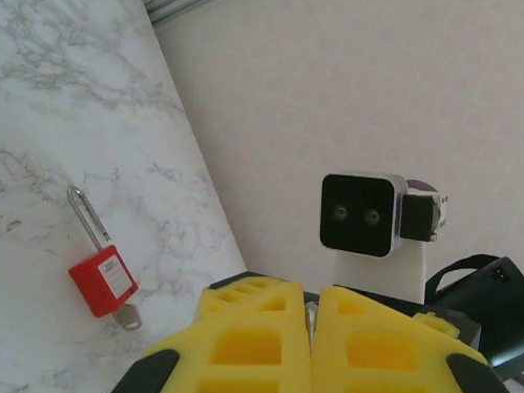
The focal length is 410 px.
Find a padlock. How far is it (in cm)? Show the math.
Pixel: (103, 278)
Edges: (71, 276), (116, 250)
Apparent span = √((116 − 71)² + (276 − 250)²) = 52 px
Actual span ≈ 3.9 cm
Distance from the camera = focal length × actual span / apparent span = 410 × 3.9 / 52 = 30.8 cm
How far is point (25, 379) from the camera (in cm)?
24.8
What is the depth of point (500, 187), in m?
0.69
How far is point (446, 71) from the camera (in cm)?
70.6
